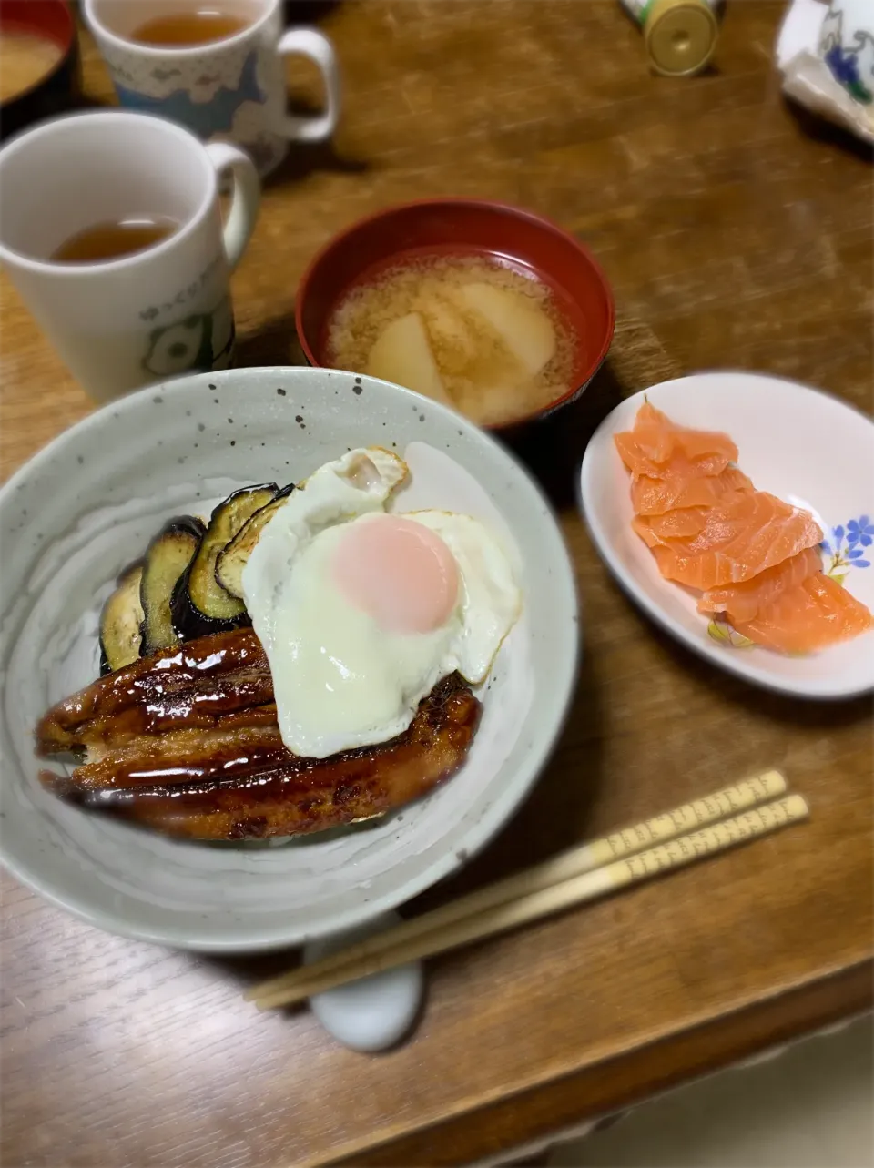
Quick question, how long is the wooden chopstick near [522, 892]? It's 7.6 inches long.
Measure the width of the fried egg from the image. I'd say 3.7 inches.
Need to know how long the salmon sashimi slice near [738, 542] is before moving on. close to 2.6 inches
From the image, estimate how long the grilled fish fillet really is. Probably 5.7 inches.
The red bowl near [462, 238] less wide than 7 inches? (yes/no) Yes.
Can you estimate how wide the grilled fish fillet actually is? Maybe 2.8 inches.
